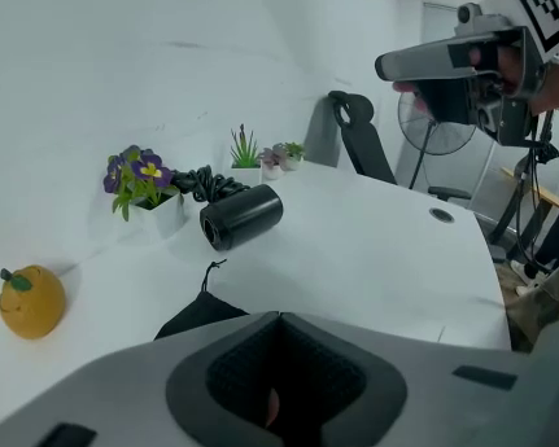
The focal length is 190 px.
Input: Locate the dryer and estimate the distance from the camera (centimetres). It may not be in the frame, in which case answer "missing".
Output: (241, 219), 27 cm
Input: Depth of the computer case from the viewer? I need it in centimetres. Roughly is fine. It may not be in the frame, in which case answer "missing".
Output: missing
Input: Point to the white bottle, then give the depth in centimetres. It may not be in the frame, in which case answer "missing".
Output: missing
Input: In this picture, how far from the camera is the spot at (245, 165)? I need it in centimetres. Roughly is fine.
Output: roughly 41 cm
